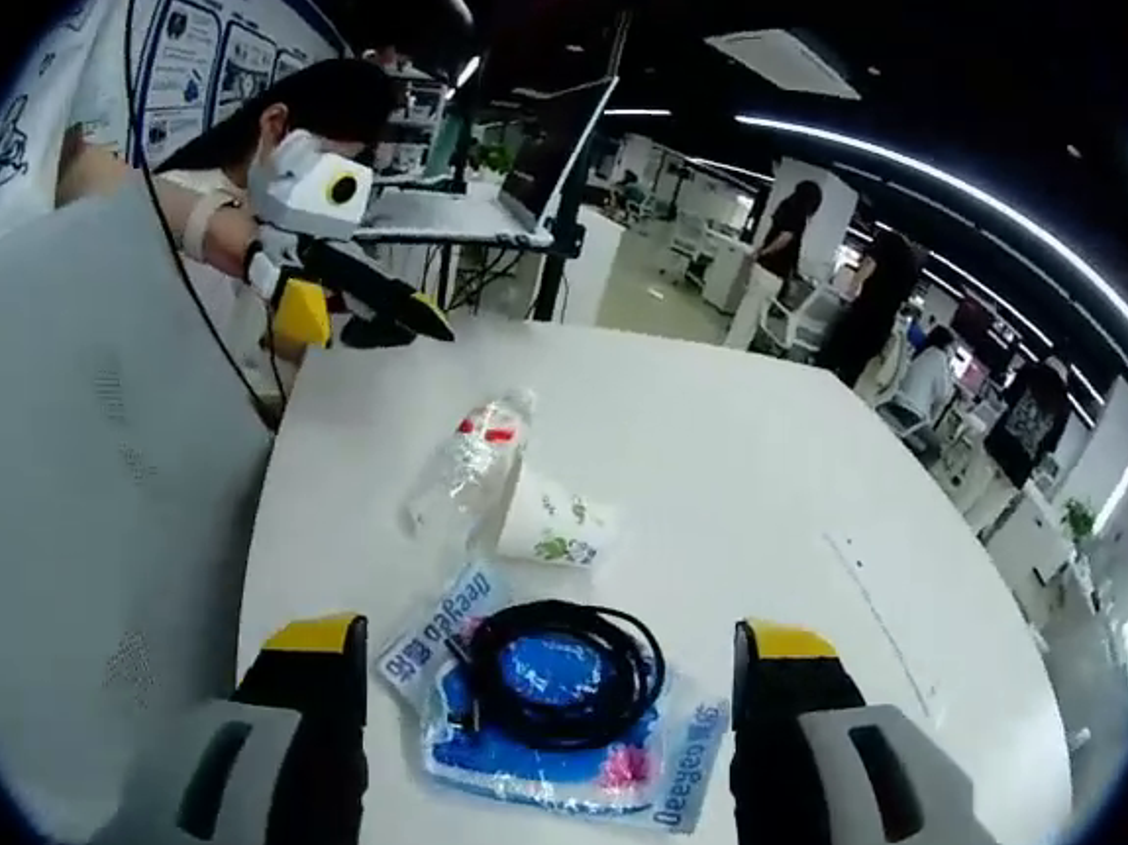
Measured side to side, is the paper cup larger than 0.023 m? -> yes
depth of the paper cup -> approximately 0.264 m
